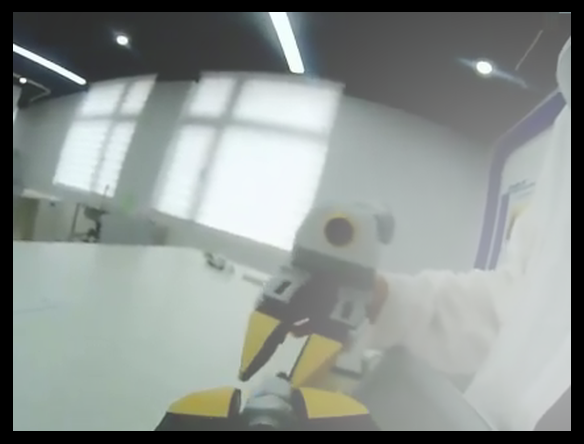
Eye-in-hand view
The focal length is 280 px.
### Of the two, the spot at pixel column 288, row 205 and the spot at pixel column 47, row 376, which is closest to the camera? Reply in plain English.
The spot at pixel column 47, row 376 is nearer the lens.

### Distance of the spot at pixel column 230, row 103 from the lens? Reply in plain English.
266 centimetres.

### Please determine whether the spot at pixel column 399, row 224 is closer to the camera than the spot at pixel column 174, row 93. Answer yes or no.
Yes

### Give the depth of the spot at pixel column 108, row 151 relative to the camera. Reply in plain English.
The depth is 282 centimetres.

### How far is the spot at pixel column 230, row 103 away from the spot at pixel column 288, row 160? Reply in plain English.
Best guess: 90 centimetres.

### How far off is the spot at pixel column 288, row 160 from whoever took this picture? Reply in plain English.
It's about 252 centimetres away.

